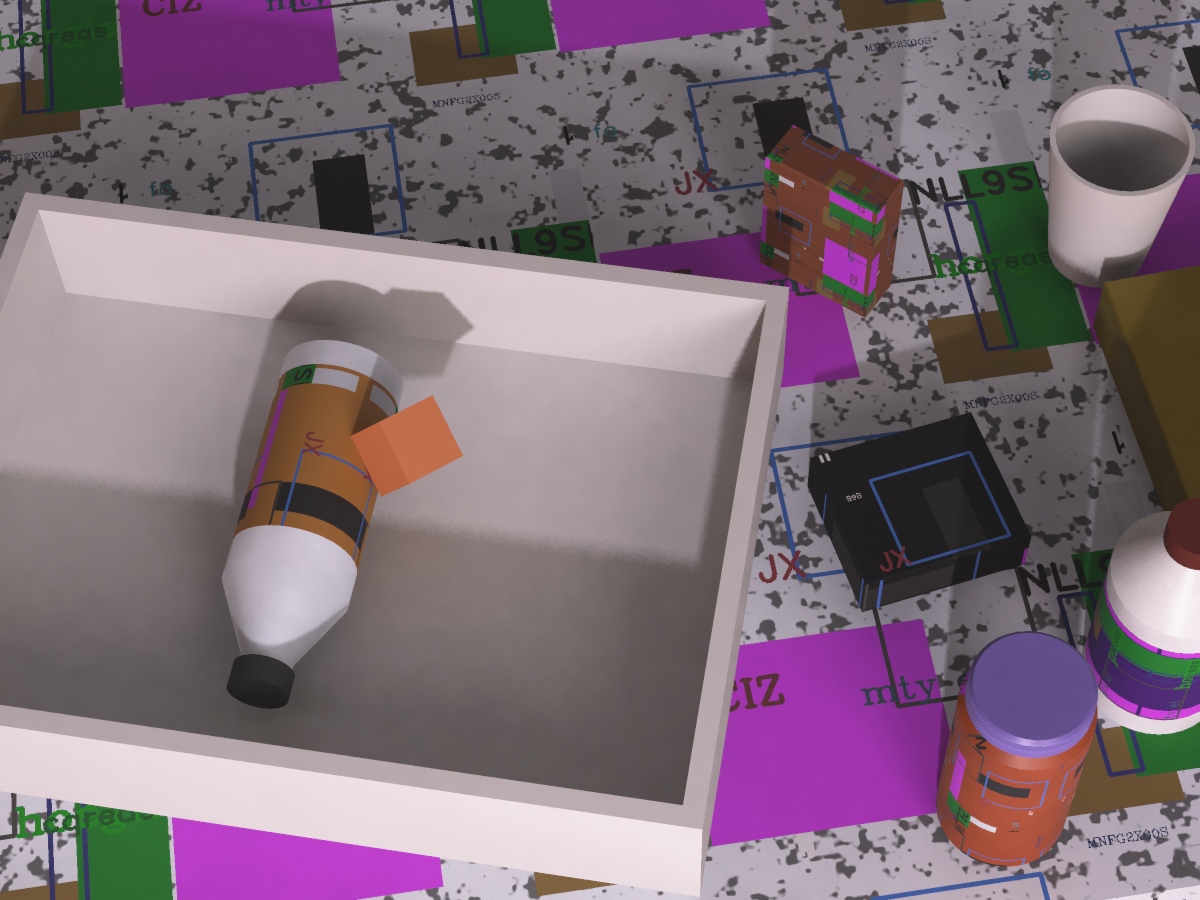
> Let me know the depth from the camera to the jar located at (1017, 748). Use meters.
1.1 meters
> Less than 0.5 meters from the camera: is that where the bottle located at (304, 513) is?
no
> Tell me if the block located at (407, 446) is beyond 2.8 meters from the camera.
no
